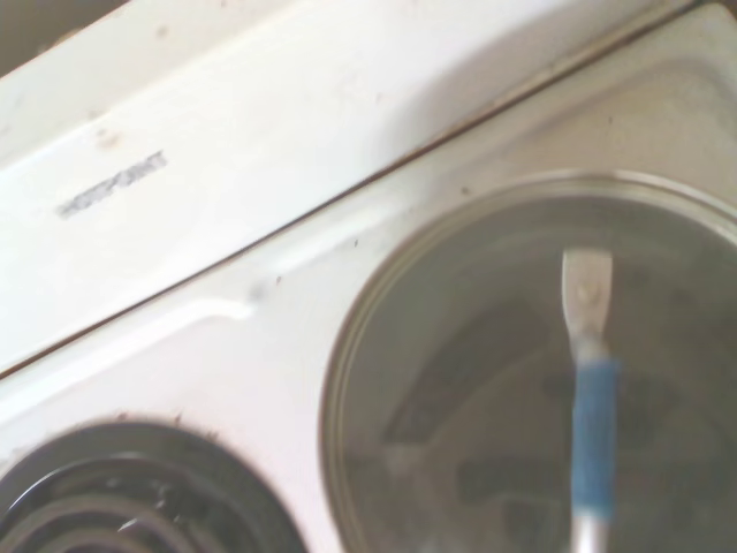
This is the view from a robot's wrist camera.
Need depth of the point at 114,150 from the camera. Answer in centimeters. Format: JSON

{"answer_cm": 24.1}

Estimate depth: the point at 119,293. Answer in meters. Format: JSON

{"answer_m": 0.315}

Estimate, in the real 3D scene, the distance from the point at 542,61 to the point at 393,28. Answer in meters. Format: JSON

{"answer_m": 0.086}

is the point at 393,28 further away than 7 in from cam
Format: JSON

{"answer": true}

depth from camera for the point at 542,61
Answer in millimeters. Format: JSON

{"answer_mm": 299}

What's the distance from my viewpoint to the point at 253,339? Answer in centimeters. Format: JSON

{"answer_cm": 32.7}

